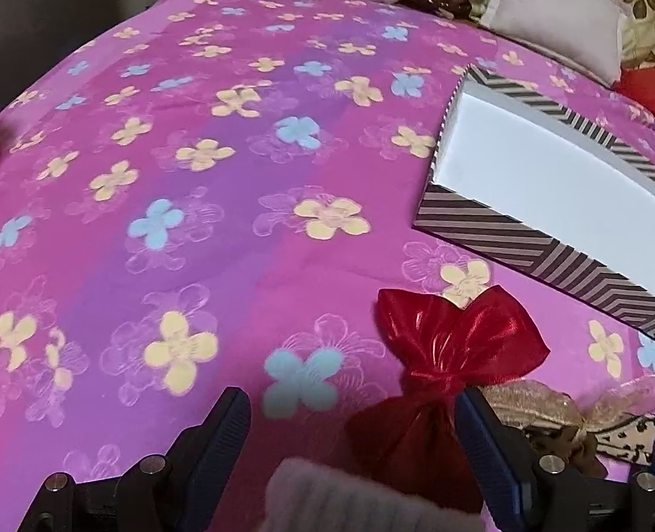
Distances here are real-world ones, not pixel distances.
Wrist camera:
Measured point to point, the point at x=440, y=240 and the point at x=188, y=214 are 0.157 m apart.
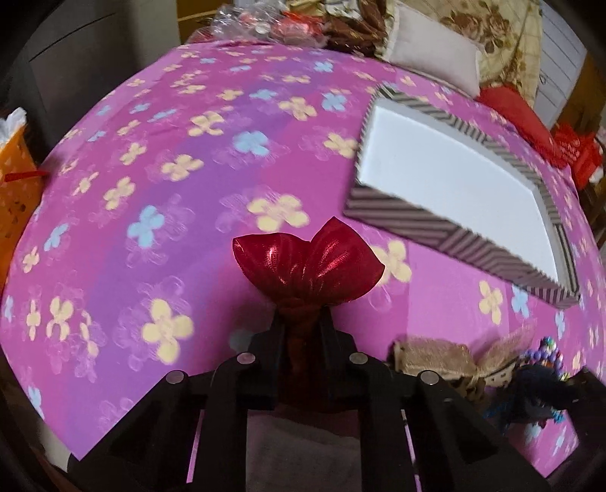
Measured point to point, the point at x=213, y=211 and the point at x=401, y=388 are 0.166 m apart.
